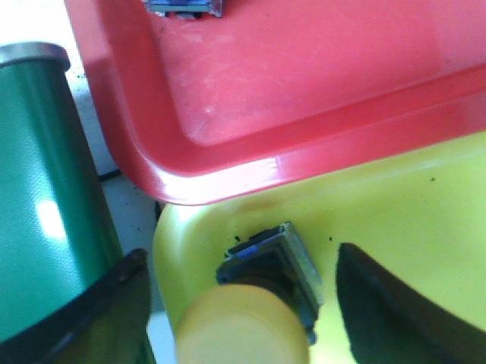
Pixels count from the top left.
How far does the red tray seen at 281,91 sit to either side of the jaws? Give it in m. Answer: right 0.015
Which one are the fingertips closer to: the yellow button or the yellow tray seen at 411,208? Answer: yellow button
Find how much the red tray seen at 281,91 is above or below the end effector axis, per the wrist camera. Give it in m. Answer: up 0.046
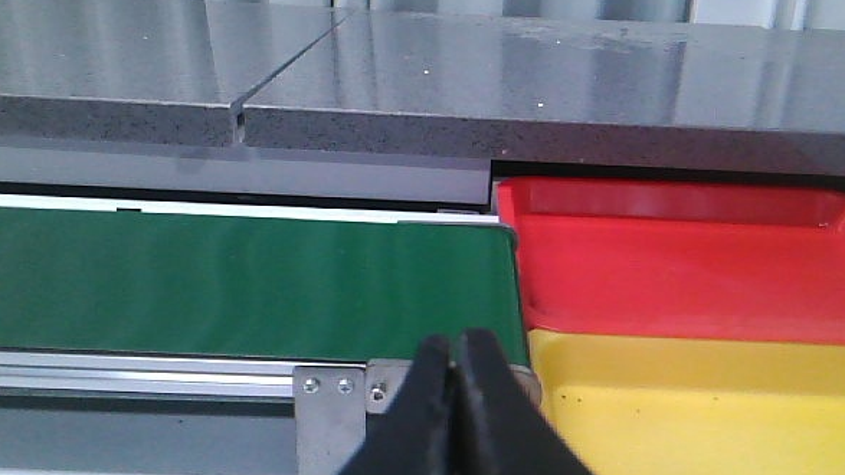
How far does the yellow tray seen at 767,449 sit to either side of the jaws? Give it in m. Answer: right 0.163
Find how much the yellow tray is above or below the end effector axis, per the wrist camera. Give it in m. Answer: down 0.188
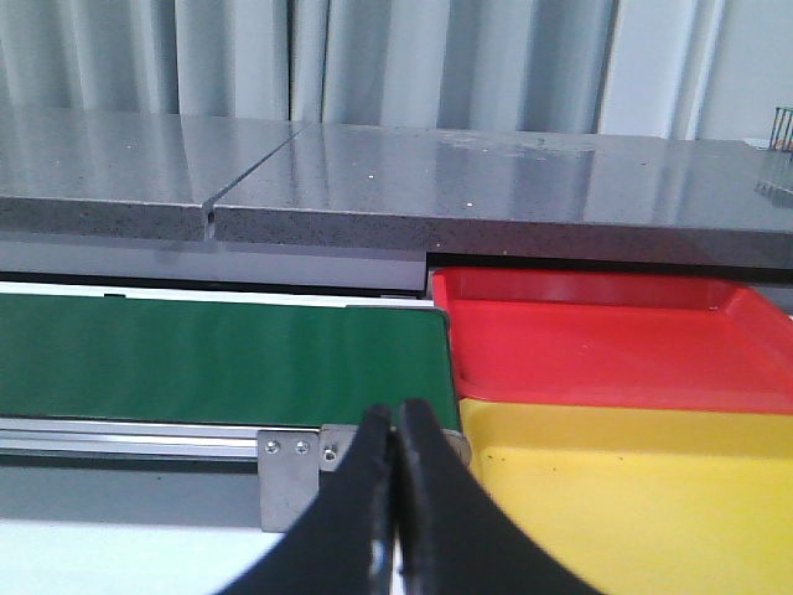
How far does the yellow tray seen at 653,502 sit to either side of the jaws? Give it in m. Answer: right 0.155
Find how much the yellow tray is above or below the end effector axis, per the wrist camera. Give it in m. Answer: down 0.187
